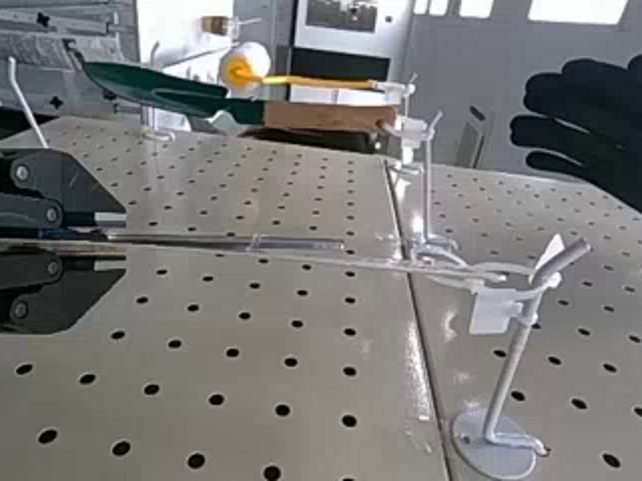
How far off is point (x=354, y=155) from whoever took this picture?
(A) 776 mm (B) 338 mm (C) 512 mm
(C) 512 mm
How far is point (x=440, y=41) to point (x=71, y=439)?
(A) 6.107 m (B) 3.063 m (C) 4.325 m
(C) 4.325 m
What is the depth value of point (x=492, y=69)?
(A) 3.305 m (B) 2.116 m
(A) 3.305 m
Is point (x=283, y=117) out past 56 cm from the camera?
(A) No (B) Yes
(A) No
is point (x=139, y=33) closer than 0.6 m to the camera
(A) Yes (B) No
(B) No
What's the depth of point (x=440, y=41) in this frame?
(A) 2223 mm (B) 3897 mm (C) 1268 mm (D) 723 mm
(B) 3897 mm
